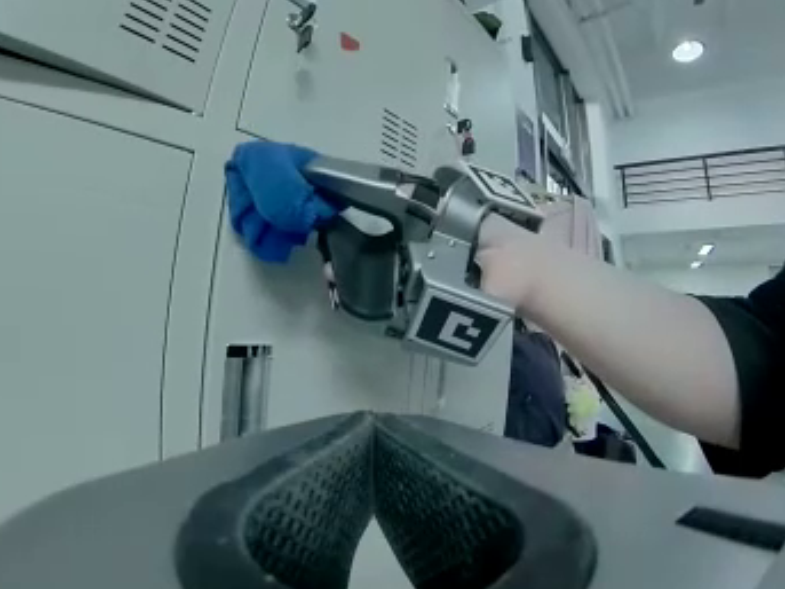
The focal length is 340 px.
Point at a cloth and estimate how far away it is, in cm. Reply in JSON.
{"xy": [271, 195], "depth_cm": 22.6}
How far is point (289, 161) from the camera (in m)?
0.243
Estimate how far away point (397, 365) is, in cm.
40.8
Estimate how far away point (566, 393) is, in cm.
101.1
